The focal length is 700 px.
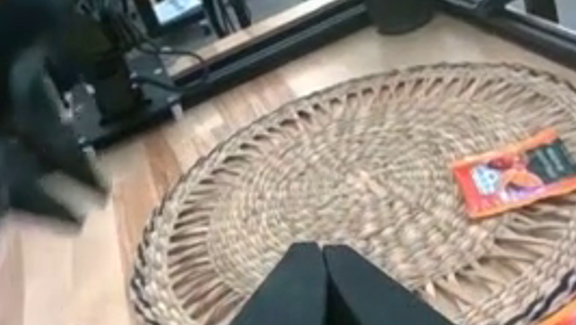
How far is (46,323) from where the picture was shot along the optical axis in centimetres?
53.4

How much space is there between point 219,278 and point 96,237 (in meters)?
0.17

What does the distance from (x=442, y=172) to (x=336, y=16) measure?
369 millimetres

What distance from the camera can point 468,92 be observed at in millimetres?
606

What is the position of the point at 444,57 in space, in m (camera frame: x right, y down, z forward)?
(0.151, -0.102, 0.690)

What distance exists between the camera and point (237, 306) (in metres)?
0.48

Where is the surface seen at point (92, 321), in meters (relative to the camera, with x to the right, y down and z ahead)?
(-0.146, 0.118, 0.518)

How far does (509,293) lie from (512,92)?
228 mm

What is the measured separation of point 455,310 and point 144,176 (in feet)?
1.22

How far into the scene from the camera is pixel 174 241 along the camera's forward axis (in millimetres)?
565

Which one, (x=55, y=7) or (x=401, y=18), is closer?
(x=55, y=7)

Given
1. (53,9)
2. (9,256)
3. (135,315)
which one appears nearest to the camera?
(53,9)

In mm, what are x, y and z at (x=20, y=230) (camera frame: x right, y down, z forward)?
(-262, 67, 677)

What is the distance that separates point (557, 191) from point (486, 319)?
4.35 inches

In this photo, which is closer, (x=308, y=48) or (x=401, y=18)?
(x=401, y=18)

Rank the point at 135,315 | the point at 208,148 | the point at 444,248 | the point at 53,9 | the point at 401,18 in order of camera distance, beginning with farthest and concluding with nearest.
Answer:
1. the point at 401,18
2. the point at 208,148
3. the point at 135,315
4. the point at 444,248
5. the point at 53,9

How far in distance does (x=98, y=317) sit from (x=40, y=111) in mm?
248

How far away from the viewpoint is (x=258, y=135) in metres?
0.67

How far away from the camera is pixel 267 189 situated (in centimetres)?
58.5

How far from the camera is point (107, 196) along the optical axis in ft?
2.21

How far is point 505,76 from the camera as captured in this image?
1.987 feet

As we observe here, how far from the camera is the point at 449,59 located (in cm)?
68.2

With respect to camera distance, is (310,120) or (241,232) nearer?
(241,232)
